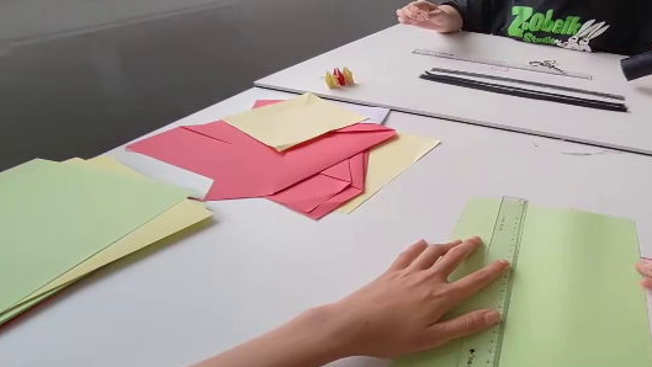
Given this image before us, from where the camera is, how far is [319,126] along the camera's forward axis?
25.18 inches

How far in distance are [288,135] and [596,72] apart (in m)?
0.658

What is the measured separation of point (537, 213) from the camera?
41.3 centimetres

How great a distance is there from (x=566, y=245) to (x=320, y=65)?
0.646m

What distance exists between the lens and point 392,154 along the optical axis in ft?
1.834

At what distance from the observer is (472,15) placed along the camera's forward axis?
988 millimetres

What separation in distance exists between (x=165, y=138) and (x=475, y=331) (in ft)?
1.751

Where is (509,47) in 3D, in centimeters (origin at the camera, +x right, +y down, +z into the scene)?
(42.0, -45.4, 88.7)

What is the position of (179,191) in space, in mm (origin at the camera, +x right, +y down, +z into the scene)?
(-145, 12, 553)

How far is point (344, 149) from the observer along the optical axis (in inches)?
22.90

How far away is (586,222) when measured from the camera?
37.4 cm

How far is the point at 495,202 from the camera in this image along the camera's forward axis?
1.432 feet

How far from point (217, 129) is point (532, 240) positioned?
0.484 m

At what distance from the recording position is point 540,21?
859mm

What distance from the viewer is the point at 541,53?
838 millimetres

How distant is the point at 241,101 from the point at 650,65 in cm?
72.4

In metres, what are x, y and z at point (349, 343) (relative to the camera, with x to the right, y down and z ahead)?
(0.016, 0.147, 0.293)

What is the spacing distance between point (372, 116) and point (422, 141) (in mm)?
108
